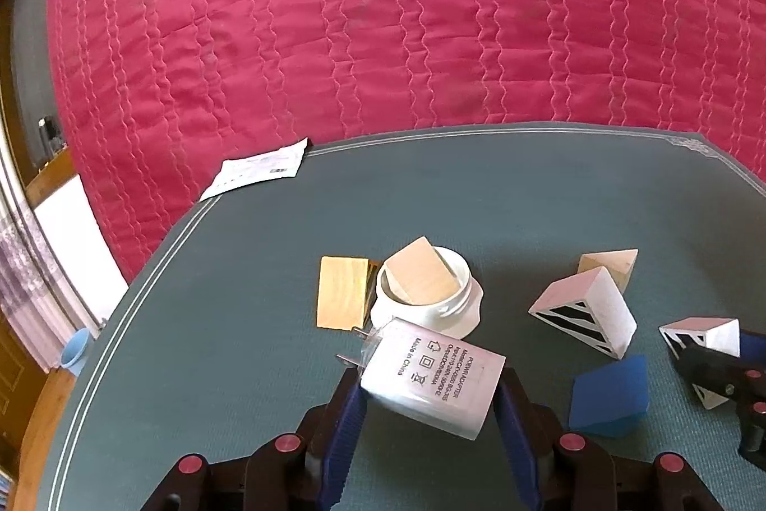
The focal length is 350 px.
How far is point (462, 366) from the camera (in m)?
0.111
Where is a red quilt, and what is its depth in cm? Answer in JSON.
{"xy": [430, 32], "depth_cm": 36.4}
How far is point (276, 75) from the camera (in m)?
0.381
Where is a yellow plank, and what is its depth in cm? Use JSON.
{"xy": [344, 293], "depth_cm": 19.0}
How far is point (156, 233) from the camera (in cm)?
50.8
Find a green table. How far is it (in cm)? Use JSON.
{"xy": [487, 188], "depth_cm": 29.9}
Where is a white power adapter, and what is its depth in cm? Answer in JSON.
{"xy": [430, 387], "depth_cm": 10.6}
